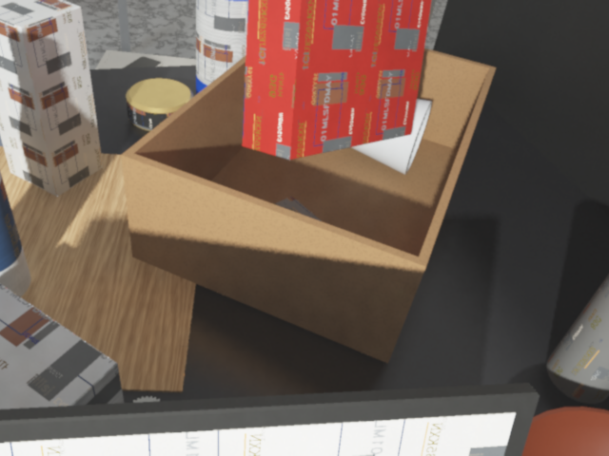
camera to pixel 345,407 distance pls
(in cm) No need to be exact. Answer in JSON. -> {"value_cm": 22}
How far back from the lens is the can at 155,101? (in cm) No need to be exact. Answer in JSON. -> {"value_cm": 69}
Which would the camera see as farther away: pixel 471,331 or the box at 1,356? Answer in JSON. -> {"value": "pixel 471,331"}
What depth does the camera see pixel 177,224 at? (in cm) No need to be exact. Answer in JSON. -> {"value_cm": 48}
How far does the camera sit from pixel 342,109? (in cm) No need to be exact. Answer in JSON. -> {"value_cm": 51}
